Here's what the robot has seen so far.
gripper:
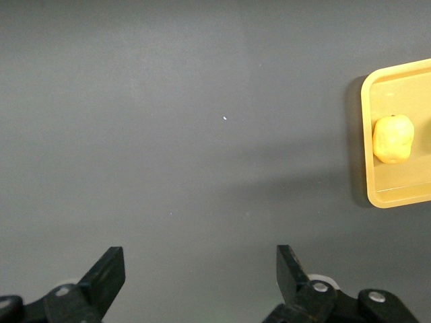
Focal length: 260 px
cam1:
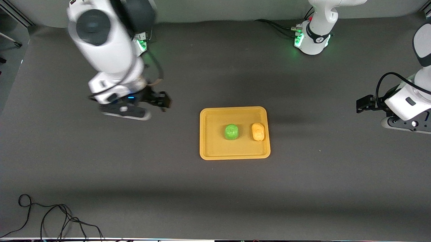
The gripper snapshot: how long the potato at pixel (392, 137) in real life about 3.4in
